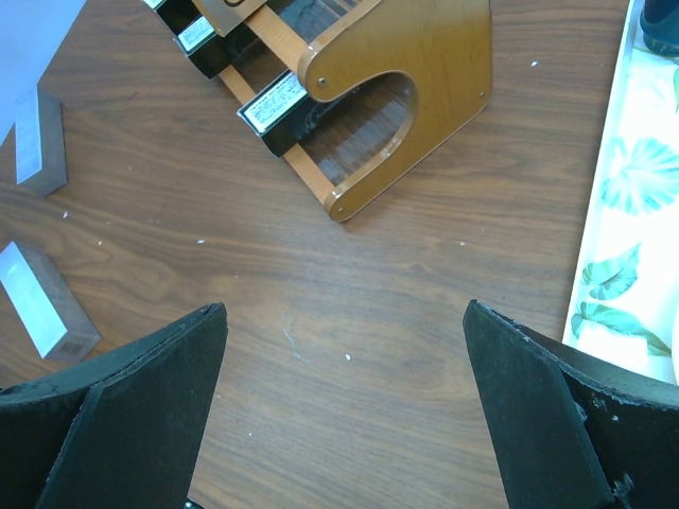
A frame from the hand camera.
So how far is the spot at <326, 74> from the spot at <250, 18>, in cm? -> 9.2
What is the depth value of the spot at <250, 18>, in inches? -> 12.0
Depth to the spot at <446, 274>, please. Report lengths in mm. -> 358
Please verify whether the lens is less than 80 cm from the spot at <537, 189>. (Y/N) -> Y
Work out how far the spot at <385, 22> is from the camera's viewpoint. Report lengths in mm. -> 260
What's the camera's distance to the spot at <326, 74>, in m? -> 0.264
